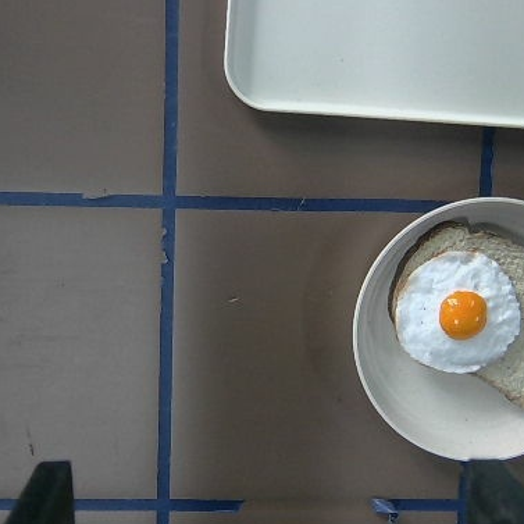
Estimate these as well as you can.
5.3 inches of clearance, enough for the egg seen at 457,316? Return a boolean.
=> true
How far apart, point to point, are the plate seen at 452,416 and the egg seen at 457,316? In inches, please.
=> 3.6 inches
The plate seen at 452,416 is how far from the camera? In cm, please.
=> 50.5 centimetres
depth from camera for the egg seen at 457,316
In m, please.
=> 0.466 metres
